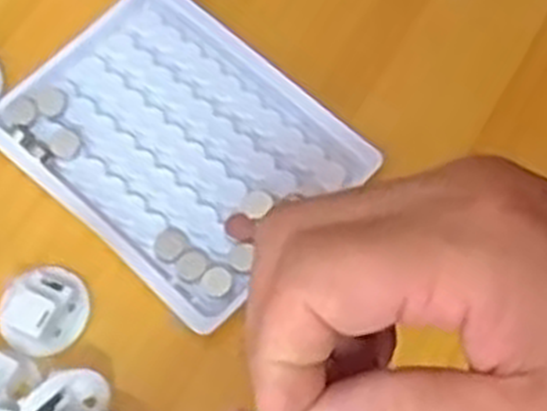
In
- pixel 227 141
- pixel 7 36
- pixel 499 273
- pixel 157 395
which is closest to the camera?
pixel 499 273

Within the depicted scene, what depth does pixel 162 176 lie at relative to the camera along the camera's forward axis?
0.397 meters

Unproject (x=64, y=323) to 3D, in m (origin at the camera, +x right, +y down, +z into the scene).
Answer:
(-0.075, 0.042, 0.374)

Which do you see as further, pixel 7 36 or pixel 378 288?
pixel 7 36

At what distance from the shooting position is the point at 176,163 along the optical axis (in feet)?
1.308

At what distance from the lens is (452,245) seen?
20.7 centimetres

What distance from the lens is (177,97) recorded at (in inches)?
16.15

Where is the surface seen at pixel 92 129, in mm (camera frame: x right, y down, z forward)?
(-71, -30, 407)

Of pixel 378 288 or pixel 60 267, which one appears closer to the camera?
pixel 378 288

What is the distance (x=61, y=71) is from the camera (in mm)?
417

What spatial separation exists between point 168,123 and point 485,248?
0.220 metres

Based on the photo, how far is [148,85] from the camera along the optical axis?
414 millimetres

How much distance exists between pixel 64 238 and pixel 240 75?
9.4 centimetres

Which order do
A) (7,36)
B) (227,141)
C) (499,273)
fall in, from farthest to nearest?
(7,36) > (227,141) > (499,273)

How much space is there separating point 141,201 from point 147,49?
68mm

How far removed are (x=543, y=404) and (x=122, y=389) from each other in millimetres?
192

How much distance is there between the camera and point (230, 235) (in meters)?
0.380

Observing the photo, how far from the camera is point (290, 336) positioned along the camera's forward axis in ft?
0.721

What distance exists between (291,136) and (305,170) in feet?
0.054

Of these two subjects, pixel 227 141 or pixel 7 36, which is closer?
pixel 227 141

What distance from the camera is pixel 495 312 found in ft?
0.679

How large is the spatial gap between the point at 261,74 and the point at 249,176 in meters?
0.044

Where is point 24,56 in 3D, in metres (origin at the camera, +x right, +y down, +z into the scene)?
(-0.110, -0.066, 0.461)
